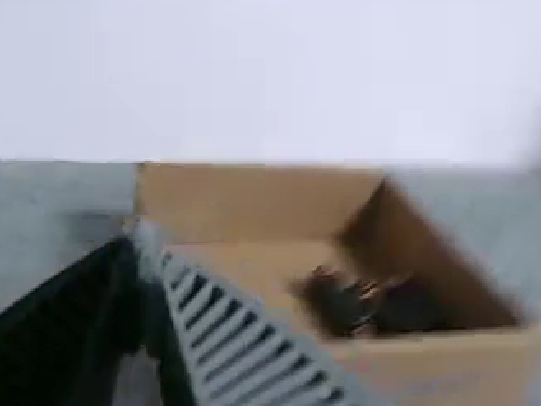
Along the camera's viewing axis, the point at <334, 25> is 0.497 m out.
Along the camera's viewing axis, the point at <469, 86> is 0.564 m out.
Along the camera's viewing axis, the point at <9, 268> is 0.370 m out.
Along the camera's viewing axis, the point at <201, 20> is 0.461 m out.
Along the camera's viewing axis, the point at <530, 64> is 0.572 m out.
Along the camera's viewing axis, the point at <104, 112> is 0.471 m out.
